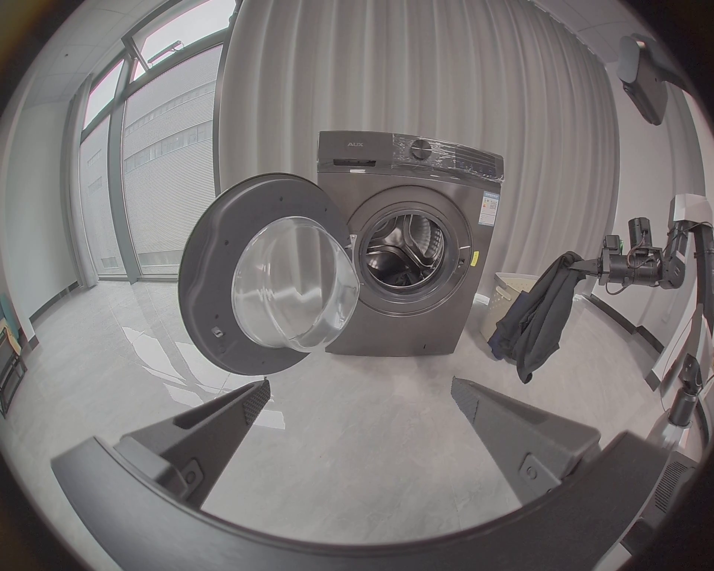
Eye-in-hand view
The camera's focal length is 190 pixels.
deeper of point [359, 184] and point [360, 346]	Point [360, 346]
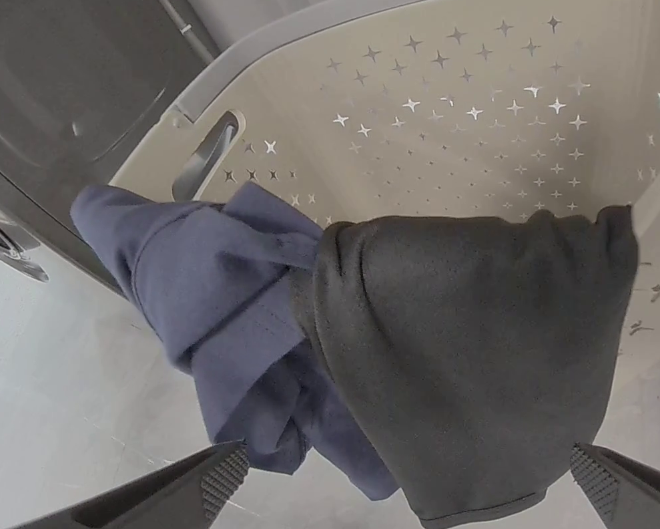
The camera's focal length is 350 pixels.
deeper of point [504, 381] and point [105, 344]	Point [105, 344]
